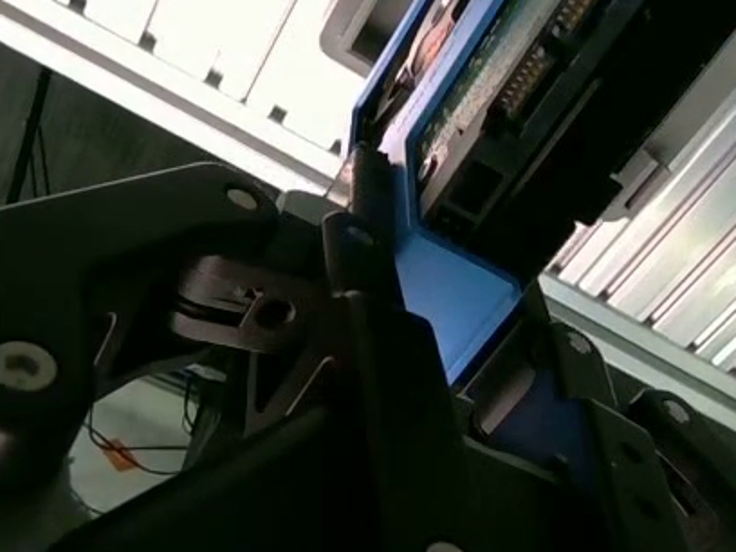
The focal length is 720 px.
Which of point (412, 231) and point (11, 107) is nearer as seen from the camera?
point (412, 231)

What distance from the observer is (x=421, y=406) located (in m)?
0.08

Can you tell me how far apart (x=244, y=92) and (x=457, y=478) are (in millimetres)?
358

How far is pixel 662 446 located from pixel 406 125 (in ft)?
0.29

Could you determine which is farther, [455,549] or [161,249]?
[161,249]

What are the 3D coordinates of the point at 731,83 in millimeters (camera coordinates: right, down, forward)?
(197, -104, 382)

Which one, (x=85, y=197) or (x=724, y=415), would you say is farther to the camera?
(x=724, y=415)

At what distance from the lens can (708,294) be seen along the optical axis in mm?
460

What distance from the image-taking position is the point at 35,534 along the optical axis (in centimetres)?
6.7

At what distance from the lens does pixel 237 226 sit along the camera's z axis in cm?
10.4

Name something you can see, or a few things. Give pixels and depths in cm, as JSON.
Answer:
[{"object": "disk", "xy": [525, 31], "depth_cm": 12.0}]

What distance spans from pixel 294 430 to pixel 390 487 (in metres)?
0.01

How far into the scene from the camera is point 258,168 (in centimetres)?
42.4

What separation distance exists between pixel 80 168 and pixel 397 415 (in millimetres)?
1315

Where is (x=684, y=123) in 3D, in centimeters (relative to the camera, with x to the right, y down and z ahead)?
(17.7, -8.5, 39.5)

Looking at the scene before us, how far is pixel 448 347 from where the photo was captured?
0.452 ft

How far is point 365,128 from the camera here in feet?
0.72

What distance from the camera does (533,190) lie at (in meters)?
0.12
